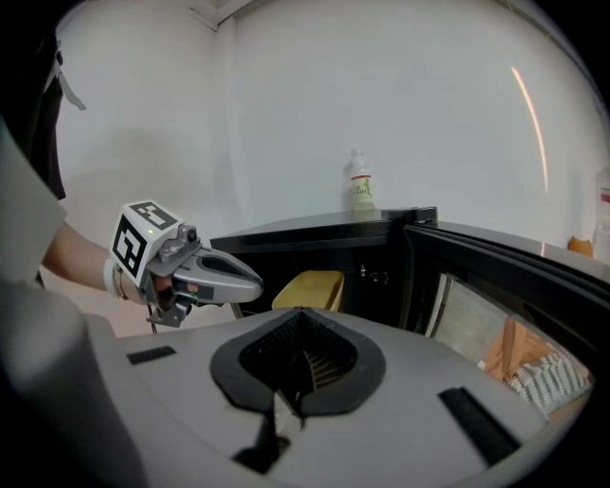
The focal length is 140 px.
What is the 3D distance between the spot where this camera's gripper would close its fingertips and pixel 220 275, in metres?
0.102

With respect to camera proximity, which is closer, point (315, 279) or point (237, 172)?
point (315, 279)

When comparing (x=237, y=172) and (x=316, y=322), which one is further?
(x=237, y=172)

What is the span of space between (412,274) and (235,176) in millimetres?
698

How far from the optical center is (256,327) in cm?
6.9

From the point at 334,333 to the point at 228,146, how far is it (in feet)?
2.551

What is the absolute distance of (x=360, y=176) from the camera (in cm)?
40.6

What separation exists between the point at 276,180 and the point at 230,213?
0.890 feet

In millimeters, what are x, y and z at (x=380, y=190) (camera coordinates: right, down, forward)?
(262, -172, 453)

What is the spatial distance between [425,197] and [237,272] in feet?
1.917

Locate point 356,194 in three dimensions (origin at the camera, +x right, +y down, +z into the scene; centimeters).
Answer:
(16.2, -14.1, 42.7)

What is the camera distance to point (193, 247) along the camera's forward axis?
16.7 cm

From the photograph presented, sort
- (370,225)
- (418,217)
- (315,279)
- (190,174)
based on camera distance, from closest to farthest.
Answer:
(418,217) → (370,225) → (315,279) → (190,174)

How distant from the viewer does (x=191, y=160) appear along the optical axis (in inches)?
19.41

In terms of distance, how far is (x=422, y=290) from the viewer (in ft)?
0.409

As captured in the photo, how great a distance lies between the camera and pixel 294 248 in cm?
21.7

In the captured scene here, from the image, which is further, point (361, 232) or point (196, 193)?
point (196, 193)

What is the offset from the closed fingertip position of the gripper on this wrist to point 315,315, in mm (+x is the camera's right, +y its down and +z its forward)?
(14, -1, -15)

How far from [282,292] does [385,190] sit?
1.504 ft

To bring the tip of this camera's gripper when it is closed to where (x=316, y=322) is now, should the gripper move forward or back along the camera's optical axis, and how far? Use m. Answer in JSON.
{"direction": "back", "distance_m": 0.024}

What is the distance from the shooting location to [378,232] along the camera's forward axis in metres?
0.175

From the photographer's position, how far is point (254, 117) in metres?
0.520

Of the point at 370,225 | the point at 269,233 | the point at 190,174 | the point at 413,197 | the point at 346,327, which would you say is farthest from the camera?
the point at 190,174

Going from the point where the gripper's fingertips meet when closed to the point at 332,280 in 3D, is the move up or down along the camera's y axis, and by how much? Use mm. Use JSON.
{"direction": "down", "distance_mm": 48}

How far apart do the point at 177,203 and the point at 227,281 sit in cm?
63.5

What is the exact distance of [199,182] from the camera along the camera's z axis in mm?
544

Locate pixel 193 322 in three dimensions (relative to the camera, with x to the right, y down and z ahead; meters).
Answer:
(-0.458, 0.342, 0.457)
